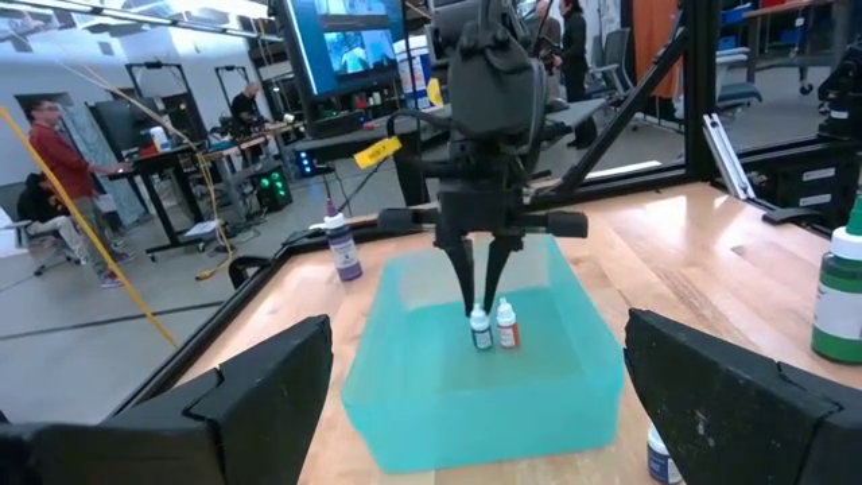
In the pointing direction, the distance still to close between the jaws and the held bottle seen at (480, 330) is 26cm.
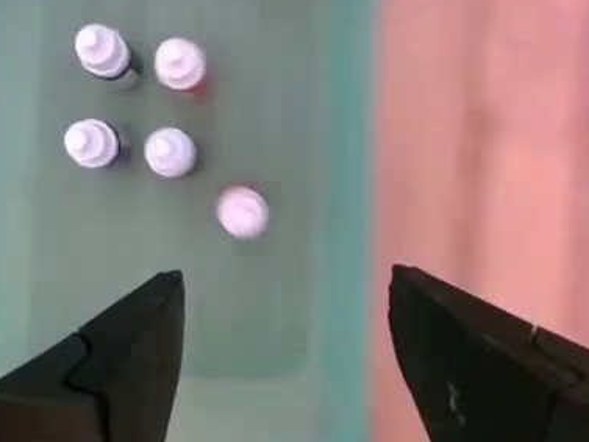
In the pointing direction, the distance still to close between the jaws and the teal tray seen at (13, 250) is 10cm.
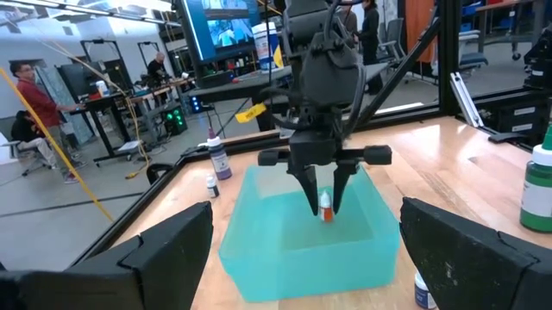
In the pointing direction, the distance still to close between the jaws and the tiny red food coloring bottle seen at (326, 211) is 26cm.
